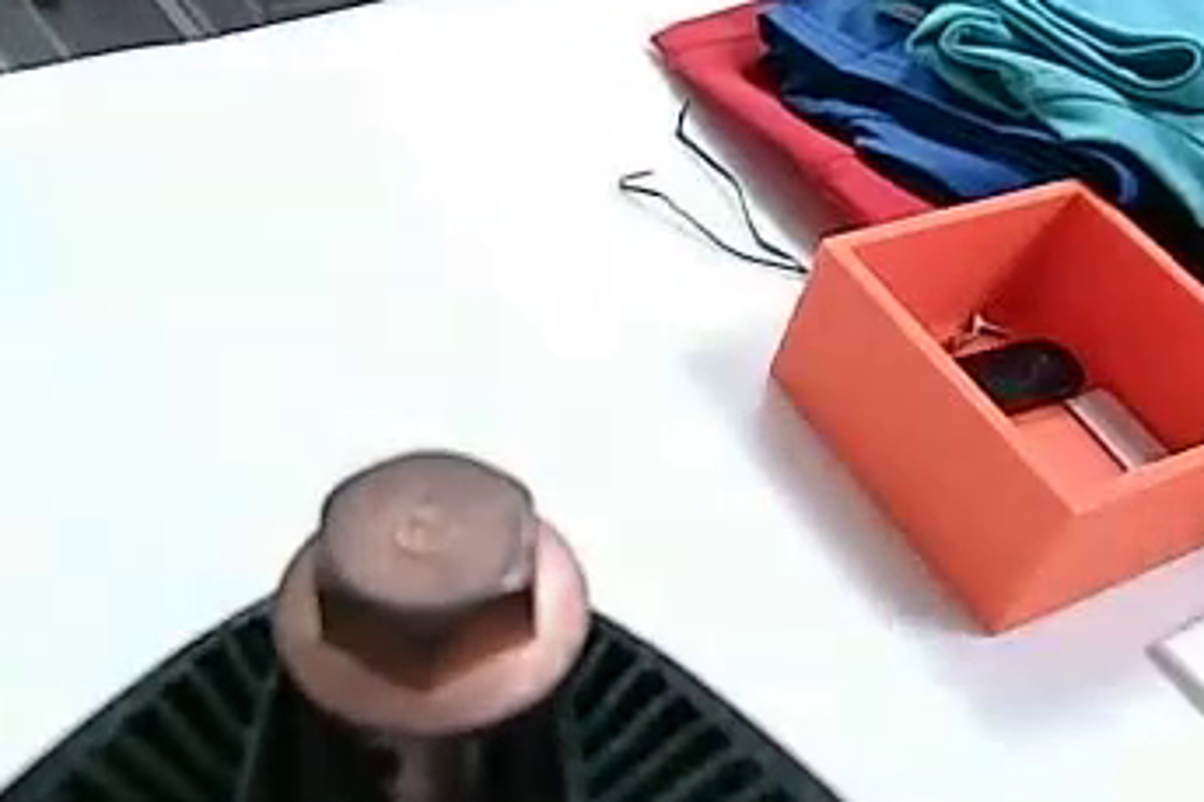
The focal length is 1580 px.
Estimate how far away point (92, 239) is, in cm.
44.2
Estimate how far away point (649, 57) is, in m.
0.559
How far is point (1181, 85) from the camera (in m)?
0.467
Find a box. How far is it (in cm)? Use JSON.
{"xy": [1016, 506], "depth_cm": 38.3}
